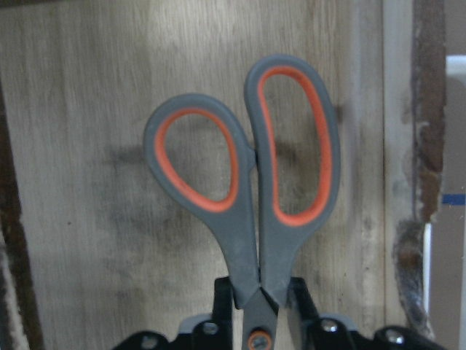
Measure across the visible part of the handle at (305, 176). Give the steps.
Real span: about 3.5 cm
Edges: (259, 181), (339, 174)
Span in pixels = sqrt((339 - 259)^2 + (181 - 174)^2) = 80 px
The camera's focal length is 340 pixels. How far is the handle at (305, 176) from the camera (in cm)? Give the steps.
Depth = focal length * real span / span in pixels = 340 * 3.5 / 80 = 14.9 cm
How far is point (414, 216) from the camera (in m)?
0.118
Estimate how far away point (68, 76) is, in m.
0.192
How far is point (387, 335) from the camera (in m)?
0.105
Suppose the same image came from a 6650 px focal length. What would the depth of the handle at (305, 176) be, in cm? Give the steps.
Depth = focal length * real span / span in pixels = 6650 * 3.5 / 80 = 290.9 cm
